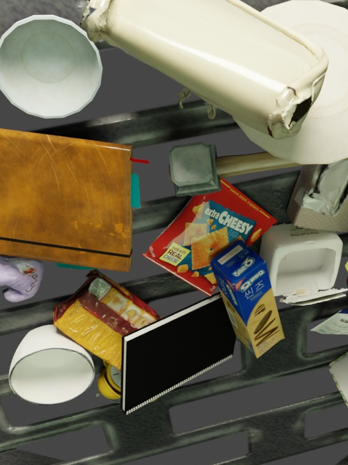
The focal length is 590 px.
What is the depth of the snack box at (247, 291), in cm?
84.1
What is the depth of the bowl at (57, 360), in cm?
84.1
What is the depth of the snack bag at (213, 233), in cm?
79.5
